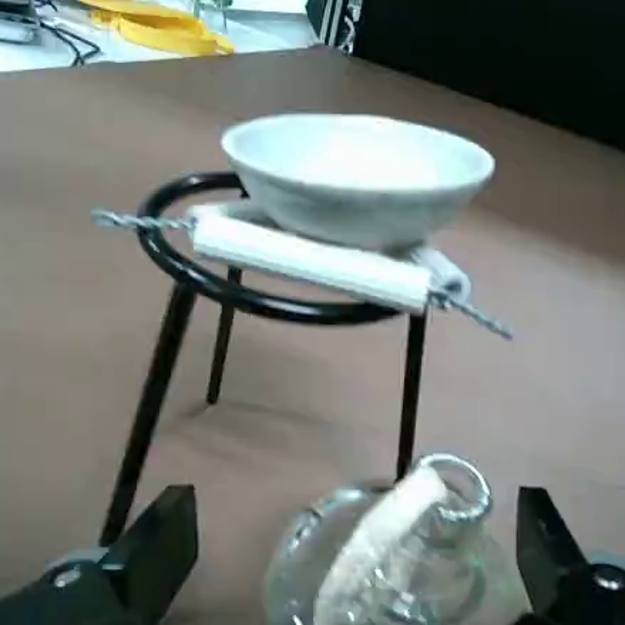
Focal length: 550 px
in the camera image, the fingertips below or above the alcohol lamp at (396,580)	above
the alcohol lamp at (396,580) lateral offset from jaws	right: 0.010m
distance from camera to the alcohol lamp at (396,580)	0.130m
